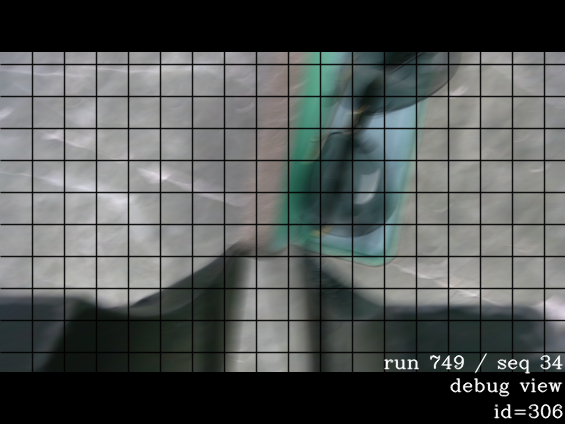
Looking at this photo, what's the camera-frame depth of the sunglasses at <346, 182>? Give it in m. 0.168 metres
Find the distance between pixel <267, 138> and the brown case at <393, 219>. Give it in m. 0.103 metres
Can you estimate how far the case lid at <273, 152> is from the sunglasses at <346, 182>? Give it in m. 0.060 metres
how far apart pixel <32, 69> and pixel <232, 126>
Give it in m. 0.220 metres
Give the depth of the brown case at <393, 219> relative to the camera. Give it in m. 0.183 metres
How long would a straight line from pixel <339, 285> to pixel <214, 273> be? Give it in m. 0.042 metres
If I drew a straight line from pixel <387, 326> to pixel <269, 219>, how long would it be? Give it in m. 0.096 metres
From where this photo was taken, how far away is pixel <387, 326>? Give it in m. 0.032 metres
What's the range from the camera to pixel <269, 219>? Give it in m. 0.126 metres
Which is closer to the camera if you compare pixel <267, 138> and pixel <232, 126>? pixel <267, 138>
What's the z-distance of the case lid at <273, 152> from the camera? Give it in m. 0.125 metres
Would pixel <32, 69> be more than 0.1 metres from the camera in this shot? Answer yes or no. yes
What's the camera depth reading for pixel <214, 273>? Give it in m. 0.099 metres
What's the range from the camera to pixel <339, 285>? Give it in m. 0.090 metres
